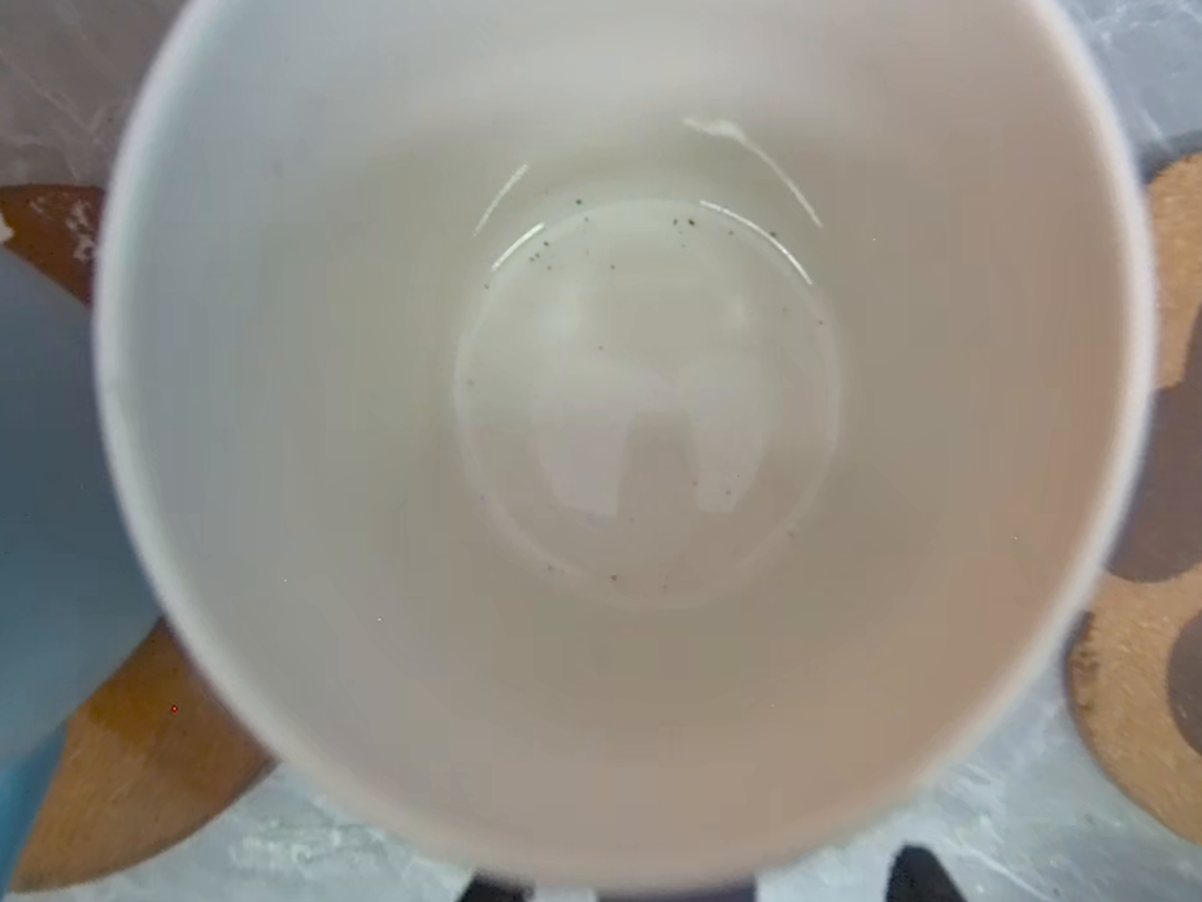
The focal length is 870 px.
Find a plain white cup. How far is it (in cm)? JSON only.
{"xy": [625, 330], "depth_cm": 15.0}
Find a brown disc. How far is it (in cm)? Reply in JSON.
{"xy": [157, 762], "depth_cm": 14.5}
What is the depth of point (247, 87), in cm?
7.5
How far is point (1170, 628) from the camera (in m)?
0.159
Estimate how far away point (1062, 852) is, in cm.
16.2
